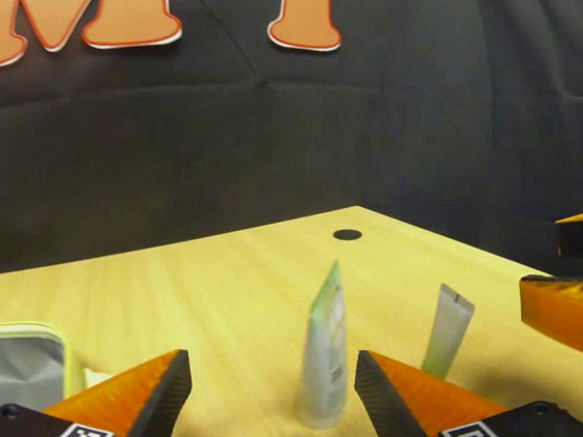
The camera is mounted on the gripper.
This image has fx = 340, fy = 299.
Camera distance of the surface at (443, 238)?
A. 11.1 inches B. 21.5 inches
B

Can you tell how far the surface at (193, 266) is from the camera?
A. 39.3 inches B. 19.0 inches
B

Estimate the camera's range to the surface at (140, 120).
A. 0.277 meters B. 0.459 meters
B

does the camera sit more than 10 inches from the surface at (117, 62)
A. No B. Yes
B

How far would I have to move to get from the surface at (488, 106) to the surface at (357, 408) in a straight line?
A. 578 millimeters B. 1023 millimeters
A

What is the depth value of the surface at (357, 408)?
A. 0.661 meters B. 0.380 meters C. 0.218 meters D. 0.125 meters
C

